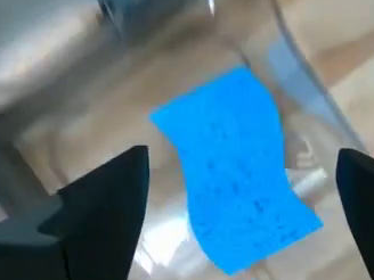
Prompt: Measure how far the blue sponge @ column 237, row 174 is from the gripper's fingertips. Round it.
Response: Approximately 10 cm.

